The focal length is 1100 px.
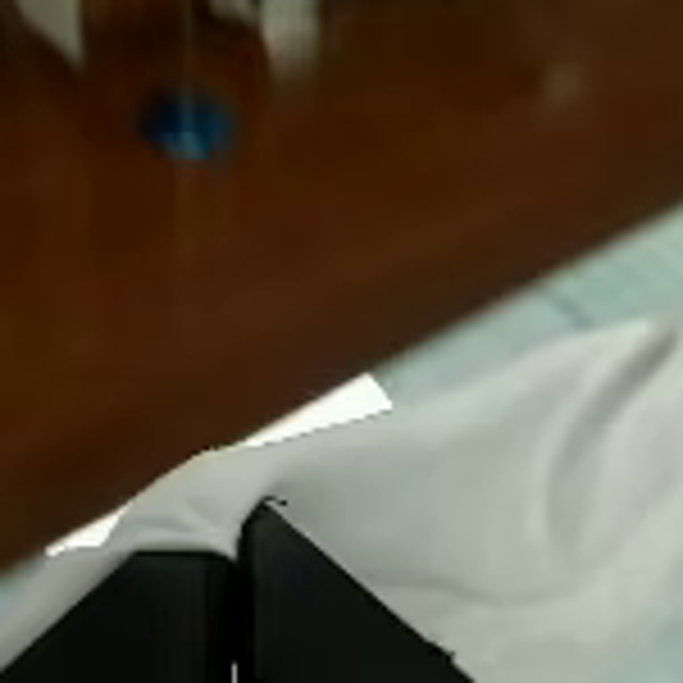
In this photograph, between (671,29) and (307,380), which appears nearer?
(307,380)

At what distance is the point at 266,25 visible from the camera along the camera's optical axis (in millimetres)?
3897

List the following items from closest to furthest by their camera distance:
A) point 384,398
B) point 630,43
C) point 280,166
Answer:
point 384,398, point 280,166, point 630,43

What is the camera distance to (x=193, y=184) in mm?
3094

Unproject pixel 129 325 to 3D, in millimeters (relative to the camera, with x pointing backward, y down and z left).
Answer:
(-2602, -39, 508)

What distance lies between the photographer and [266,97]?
3493 mm

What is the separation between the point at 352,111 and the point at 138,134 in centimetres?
70.4

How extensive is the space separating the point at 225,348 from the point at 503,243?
0.925 m

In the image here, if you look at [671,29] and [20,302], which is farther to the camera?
[671,29]

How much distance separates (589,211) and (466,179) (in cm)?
36.8

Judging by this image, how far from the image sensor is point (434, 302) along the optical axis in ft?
9.290

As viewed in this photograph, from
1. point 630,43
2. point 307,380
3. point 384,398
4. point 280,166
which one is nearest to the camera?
point 384,398

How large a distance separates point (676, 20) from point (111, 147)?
97.52 inches

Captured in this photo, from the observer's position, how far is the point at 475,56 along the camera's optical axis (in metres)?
3.944

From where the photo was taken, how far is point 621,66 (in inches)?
160.66

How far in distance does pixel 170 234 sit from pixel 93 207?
0.789ft

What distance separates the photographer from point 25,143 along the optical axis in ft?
10.316

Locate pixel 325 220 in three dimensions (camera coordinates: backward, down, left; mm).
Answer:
(-3051, -335, 45)

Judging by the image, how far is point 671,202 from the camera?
3.387m

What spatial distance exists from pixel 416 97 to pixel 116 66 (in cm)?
98.5

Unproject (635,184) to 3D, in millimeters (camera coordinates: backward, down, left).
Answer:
(-3452, -481, -895)

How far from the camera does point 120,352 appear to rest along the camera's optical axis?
8.275ft
